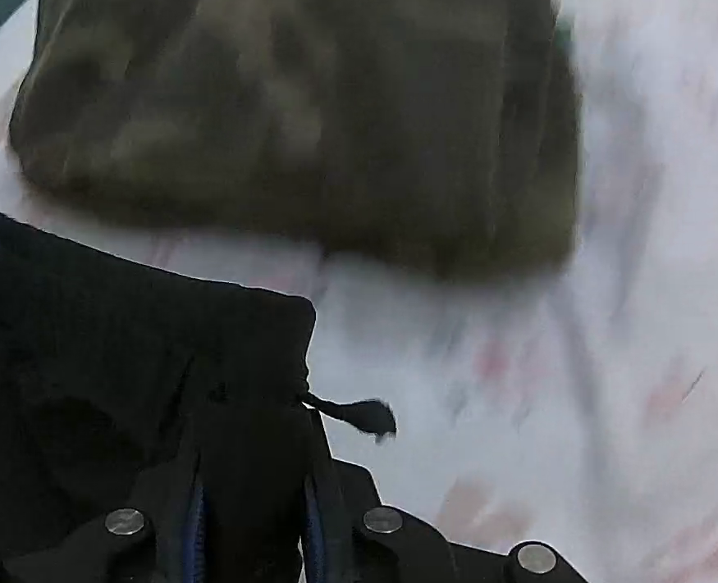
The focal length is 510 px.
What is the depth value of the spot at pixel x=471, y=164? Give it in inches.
Around 7.5 inches
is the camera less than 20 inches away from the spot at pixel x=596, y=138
Yes
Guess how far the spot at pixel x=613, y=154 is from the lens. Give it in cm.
Around 23.3 centimeters
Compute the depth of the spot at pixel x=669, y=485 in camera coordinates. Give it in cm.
Around 17.0 centimeters
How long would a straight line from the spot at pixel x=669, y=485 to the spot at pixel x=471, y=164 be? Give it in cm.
Around 15.6 centimeters
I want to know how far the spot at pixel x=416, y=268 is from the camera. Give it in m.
Around 0.231 meters
